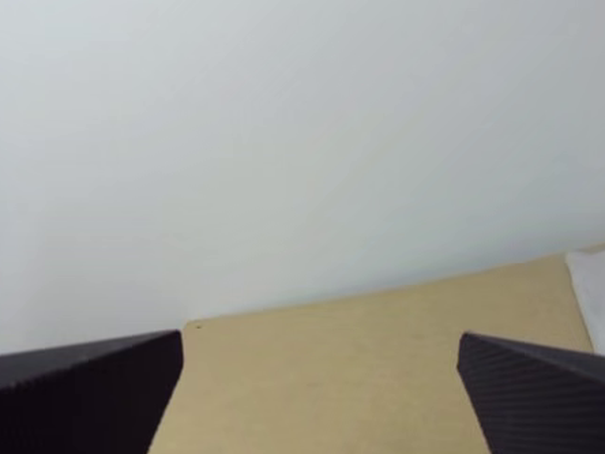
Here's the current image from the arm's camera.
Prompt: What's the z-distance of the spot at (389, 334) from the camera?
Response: It's roughly 44.6 cm from the lens.

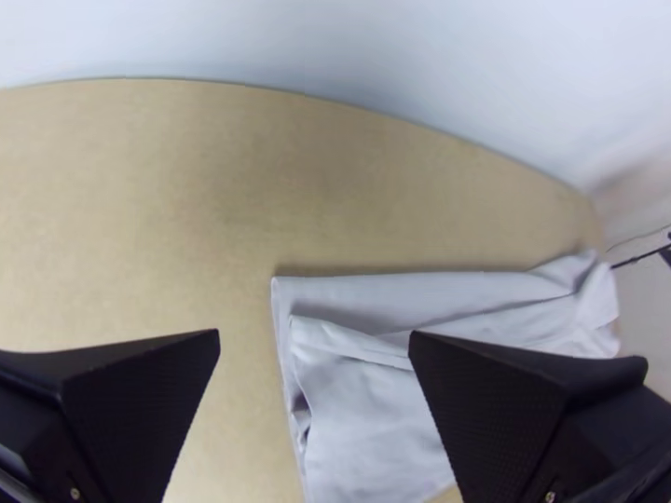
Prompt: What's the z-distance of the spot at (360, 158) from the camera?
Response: It's roughly 29.7 cm from the lens.

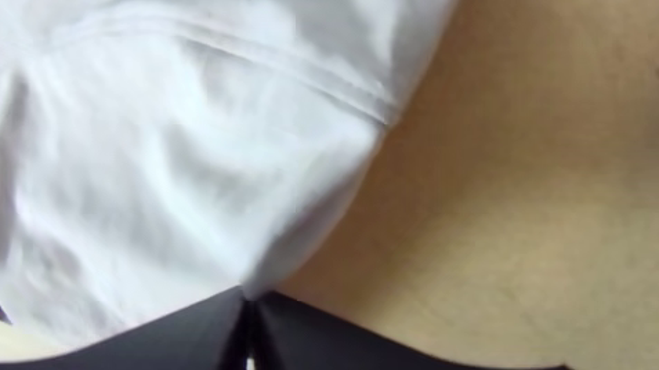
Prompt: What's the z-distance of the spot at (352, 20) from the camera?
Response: It's roughly 11.5 cm from the lens.

